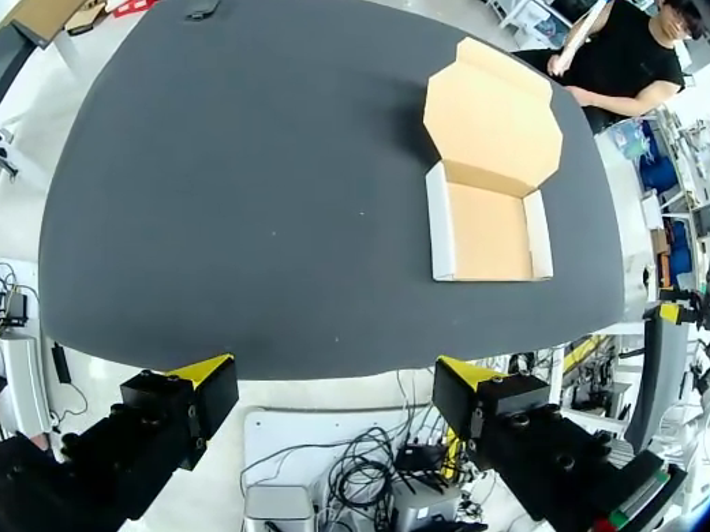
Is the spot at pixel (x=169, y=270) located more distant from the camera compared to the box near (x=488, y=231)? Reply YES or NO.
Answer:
NO
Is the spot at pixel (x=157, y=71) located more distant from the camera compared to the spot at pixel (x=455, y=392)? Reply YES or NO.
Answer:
YES
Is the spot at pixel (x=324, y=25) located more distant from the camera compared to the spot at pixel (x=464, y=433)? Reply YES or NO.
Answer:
YES
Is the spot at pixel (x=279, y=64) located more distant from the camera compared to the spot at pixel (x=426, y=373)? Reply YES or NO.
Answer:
NO
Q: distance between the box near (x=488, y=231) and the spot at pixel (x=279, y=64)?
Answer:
Roughly 39.0 centimetres
